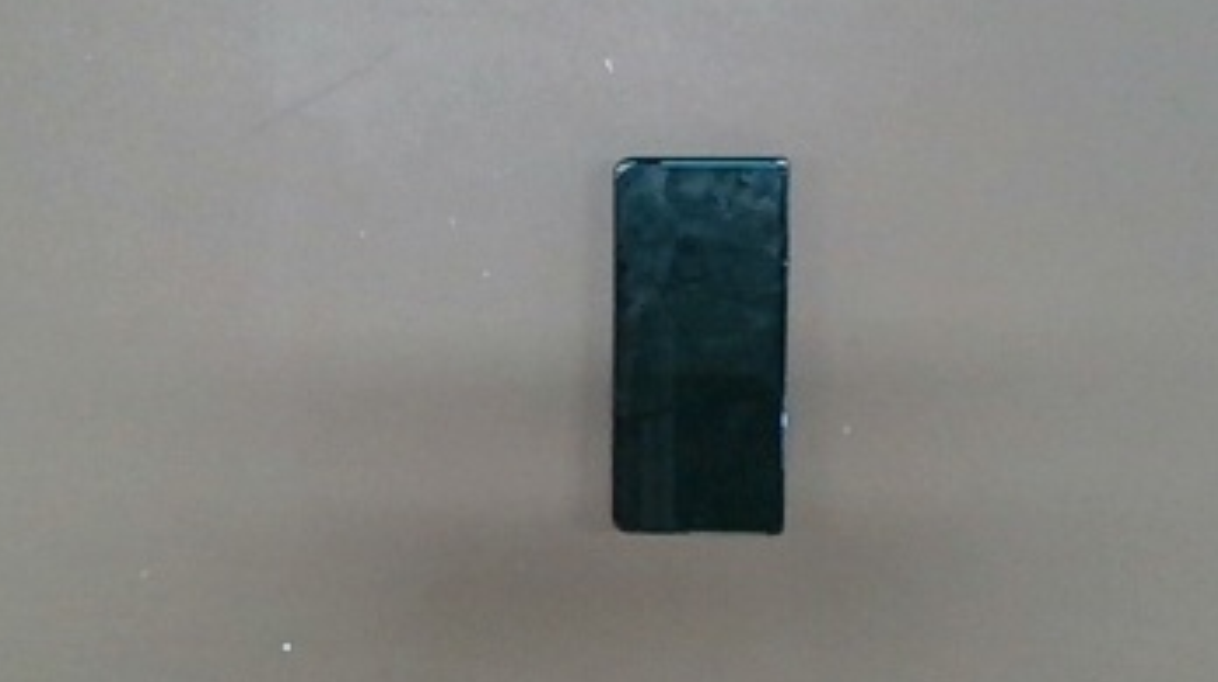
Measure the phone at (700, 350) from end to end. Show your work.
True size ~ 15.4 cm
Edges: (700, 159), (700, 529)
Size in pixels = 529 - 159 = 370 px
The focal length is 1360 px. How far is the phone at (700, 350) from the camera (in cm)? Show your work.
Depth = focal length * true size / size in pixels = 1360 * 15.4 / 370 = 56.6 cm
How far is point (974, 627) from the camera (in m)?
0.574
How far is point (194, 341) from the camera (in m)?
0.576
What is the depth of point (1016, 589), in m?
0.572
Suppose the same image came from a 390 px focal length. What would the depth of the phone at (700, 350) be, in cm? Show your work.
Depth = focal length * true size / size in pixels = 390 * 15.4 / 370 = 16.2 cm
